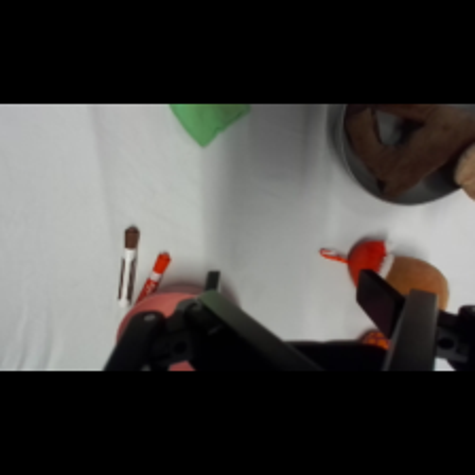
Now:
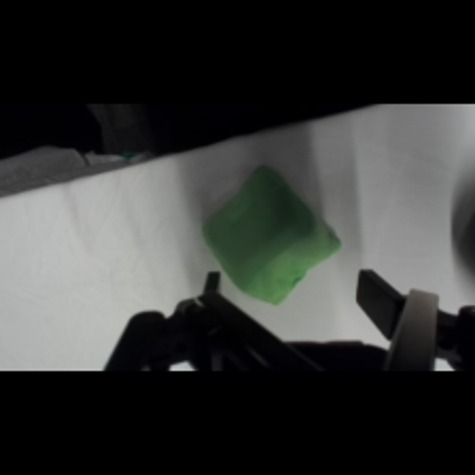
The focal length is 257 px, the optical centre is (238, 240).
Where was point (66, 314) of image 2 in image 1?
[50, 126]
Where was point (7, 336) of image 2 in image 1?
[3, 134]
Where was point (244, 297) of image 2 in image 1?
[181, 139]
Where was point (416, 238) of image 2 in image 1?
[302, 119]
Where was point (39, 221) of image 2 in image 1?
out of view
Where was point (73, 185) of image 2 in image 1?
out of view
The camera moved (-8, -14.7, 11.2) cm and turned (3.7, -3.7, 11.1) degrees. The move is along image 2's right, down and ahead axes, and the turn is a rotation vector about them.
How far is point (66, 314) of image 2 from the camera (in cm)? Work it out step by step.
Same point in image 1: (50, 126)
Lens distortion: small
Corrected for the turn = (50, 126) rotated by (-3.7, 3.7, -11.1) degrees = (62, 184)
Disparity in y = 184 − 314 = -130 px
Pixels from centre = 184 − 240 = -56 px
Depth = (focal length × move down − pixels from centre × move ahead) ÷ disparity = (257 × (-14.7) − (-56) × 11.2) ÷ (-130) = (-3777.9 − (-627.2)) ÷ (-130) = -3150.7 ÷ (-130) = 24.2 cm
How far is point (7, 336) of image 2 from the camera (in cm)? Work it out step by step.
Same point in image 1: (3, 134)
Lens distortion: small
Corrected for the turn = (3, 134) rotated by (-3.7, 3.7, -11.1) degrees = (23, 200)
Disparity in y = 200 − 336 = -136 px
Pixels from centre = 200 − 240 = -40 px
Depth = (focal length × move down − pixels from centre × move ahead) ÷ disparity = (257 × (-14.7) − (-40) × 11.2) ÷ (-136) = (-3777.9 − (-448)) ÷ (-136) = -3329.9 ÷ (-136) = 24.5 cm
